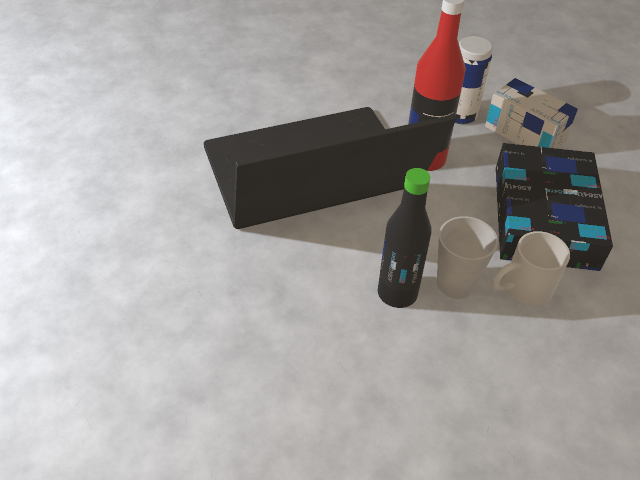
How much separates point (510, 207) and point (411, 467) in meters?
0.431

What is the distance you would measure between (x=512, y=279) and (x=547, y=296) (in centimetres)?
5.5

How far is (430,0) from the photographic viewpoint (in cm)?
156.6

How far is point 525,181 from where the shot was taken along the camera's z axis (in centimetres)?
107.7

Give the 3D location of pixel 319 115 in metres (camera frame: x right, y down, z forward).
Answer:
(-0.001, -0.234, 1.273)

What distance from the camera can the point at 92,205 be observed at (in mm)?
1103

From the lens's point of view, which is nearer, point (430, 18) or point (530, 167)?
point (530, 167)

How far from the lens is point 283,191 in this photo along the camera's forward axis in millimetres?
1000

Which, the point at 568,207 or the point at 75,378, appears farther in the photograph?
the point at 568,207

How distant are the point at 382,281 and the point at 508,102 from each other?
1.477 feet

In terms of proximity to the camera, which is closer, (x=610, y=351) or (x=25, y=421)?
(x=25, y=421)

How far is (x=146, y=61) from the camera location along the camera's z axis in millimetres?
1378

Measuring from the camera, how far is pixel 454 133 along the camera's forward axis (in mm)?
1246

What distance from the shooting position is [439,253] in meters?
0.950

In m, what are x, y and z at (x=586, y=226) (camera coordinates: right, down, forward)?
(0.399, -0.020, 1.014)

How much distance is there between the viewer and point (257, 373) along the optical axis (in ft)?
2.960

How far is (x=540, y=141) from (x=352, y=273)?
0.439 m
